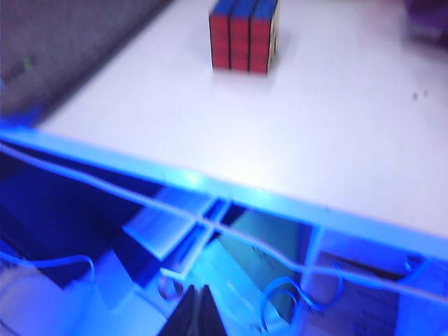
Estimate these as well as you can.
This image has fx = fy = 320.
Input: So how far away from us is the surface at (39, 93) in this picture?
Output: 27.4 centimeters from the camera.
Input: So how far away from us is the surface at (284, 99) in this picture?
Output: 29.9 centimeters from the camera.
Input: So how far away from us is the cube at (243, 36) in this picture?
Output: 29.0 centimeters from the camera.
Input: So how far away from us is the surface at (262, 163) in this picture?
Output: 24.7 centimeters from the camera.
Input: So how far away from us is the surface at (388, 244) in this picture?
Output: 21.0 centimeters from the camera.
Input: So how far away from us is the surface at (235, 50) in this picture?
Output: 30.2 centimeters from the camera.
